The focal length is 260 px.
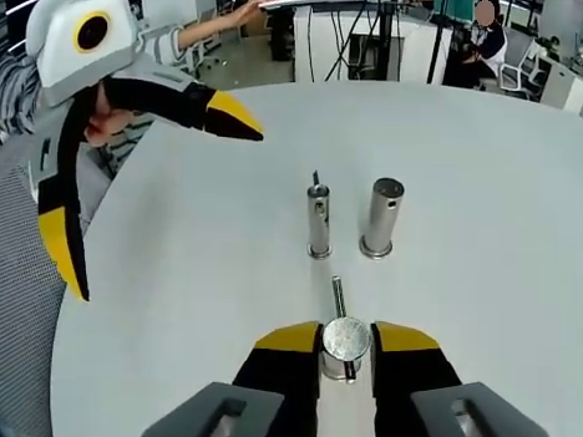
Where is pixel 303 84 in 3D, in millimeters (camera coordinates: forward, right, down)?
(439, 15, -246)

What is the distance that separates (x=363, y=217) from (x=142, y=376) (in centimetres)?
22.2

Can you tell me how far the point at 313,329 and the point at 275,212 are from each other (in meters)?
0.14

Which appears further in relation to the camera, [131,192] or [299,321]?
[131,192]

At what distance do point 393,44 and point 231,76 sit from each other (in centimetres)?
193.3

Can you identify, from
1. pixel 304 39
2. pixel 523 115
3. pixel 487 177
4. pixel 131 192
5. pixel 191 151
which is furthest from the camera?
pixel 304 39

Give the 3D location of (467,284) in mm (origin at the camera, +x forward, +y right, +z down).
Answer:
(165, 133, 53)

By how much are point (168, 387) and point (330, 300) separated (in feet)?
0.44

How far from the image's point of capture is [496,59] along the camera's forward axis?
4.369ft

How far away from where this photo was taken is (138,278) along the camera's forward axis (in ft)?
0.65

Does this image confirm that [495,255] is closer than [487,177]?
Yes

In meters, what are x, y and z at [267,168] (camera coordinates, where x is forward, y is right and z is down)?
(0.276, -0.026, -0.052)

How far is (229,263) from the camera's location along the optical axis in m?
0.20

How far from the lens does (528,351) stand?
11.6 centimetres

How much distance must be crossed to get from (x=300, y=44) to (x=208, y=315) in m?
1.99

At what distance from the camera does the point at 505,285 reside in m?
0.16

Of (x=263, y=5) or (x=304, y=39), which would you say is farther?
(x=304, y=39)

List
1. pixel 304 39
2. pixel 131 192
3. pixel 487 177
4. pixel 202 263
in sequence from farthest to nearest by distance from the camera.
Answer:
pixel 304 39, pixel 131 192, pixel 487 177, pixel 202 263

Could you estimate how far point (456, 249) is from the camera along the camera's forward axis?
187mm

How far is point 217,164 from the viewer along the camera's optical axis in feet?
0.95

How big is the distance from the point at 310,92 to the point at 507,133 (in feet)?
1.13

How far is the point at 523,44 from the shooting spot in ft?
3.96

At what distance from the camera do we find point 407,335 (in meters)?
0.09
